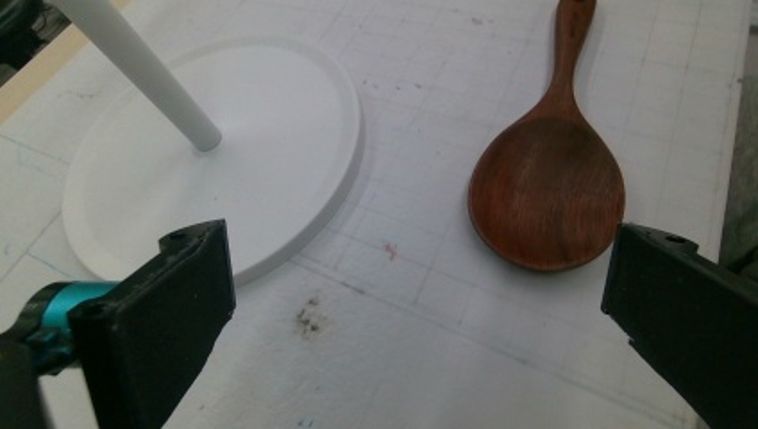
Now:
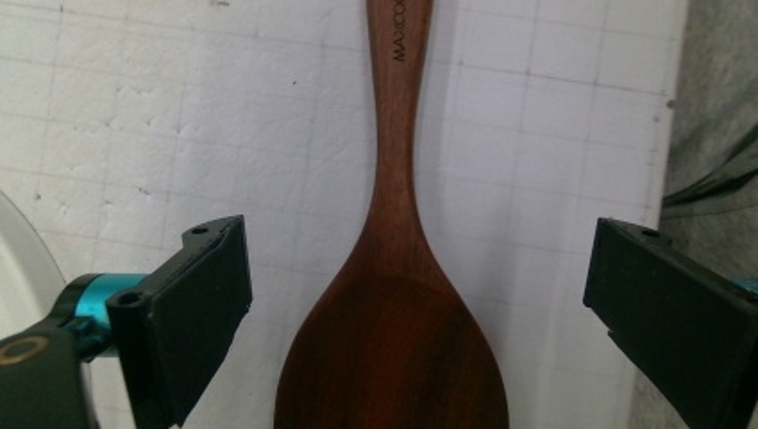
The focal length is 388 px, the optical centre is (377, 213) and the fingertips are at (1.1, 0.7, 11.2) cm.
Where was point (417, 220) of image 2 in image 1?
[572, 98]
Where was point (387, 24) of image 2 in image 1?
[567, 24]
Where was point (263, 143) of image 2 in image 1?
[487, 74]
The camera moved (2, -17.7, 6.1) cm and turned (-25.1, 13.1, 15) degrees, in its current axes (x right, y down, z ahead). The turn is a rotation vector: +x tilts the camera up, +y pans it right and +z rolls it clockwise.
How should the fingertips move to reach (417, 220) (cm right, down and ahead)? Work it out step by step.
Match in image 1: (572, 98)
Lens distortion: small
Corrected for the turn = (572, 98) rotated by (25.1, -13.1, -15) degrees = (443, -158)
Shift in y = -158 - 220 = -378 px
Pixels from centre = -158 - 213 = -371 px
Depth = (focal length × move down - pixels from centre × move ahead) / shift = (388 × (-17.7) - (-371) × 6.1) / (-378) = (-6867.6 - (-2263.1)) / (-378) = -4604.5 / (-378) = 12.2 cm
Right of the camera = (x - centre x) × depth / focal length = (417 - 377) × 12.2 / 388 = 1.3 cm
Down from the camera = (y - centre y) × depth / focal length = (220 - 213) × 12.2 / 388 = 0.2 cm
Offset = (right, down, depth) - fingertips = (1.3, 0.2, 12.2) - (1.1, 0.7, 11.2) = (0.2, -0.5, 1.0) cm
Between the fingers? maybe
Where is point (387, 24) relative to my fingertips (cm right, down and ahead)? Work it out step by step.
Match in image 1: (567, 24)
Lens distortion: small
Corrected for the turn = (567, 24) rotated by (25.1, -13.1, -15) degrees = (424, -287)
Shift in y = -287 - 24 = -311 px
Pixels from centre = -287 - 213 = -500 px
Depth = (focal length × move down - pixels from centre × move ahead) / shift = (388 × (-17.7) - (-500) × 6.1) / (-311) = (-6867.6 - (-3050)) / (-311) = -3817.6 / (-311) = 12.3 cm
Right of the camera = (x - centre x) × depth / focal length = (387 - 377) × 12.3 / 388 = 0.3 cm
Down from the camera = (y - centre y) × depth / focal length = (24 - 213) × 12.3 / 388 = -6.0 cm
Offset = (right, down, depth) - fingertips = (0.3, -6.0, 12.3) - (1.1, 0.7, 11.2) = (-0.8, -6.7, 1.1) cm
Between the fingers? no
